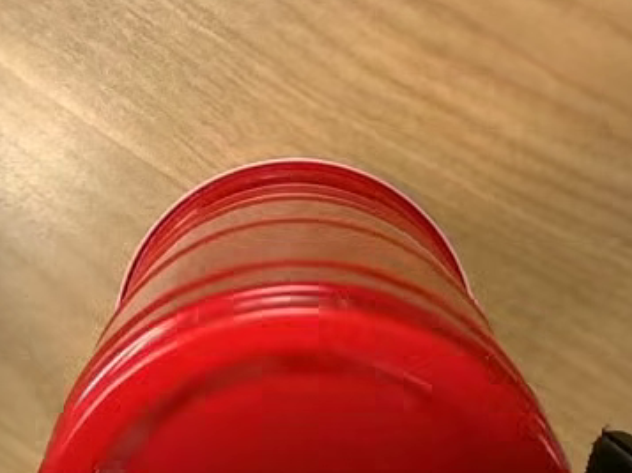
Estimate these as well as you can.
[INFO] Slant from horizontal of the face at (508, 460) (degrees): 2 degrees
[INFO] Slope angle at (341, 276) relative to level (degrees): 79 degrees
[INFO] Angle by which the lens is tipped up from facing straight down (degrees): 5 degrees
